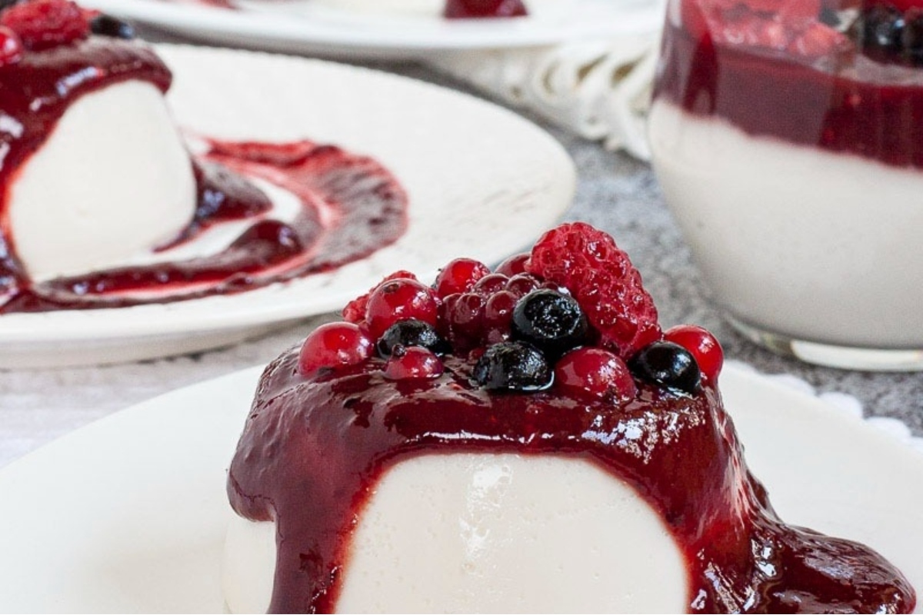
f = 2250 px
Relative to the camera, the red currant at (x=594, y=374) sits at a depth of 27 cm.
Looking through the camera, the raspberry at (x=599, y=285) is about 28 cm away.
The camera's distance to the surface at (x=824, y=8) comes out to 34 cm.
Ranking the white dessert at (x=101, y=185) and the blueberry at (x=513, y=368) by depth, the farther comes out as the white dessert.
Looking through the camera, the surface at (x=44, y=205) is about 42 cm away.
Of the surface at (x=873, y=483) and the surface at (x=581, y=55), the one in front from the camera's view is the surface at (x=873, y=483).
The 3D distance between the red currant at (x=594, y=374) and the white dessert at (x=101, y=185) comes to 18 cm.
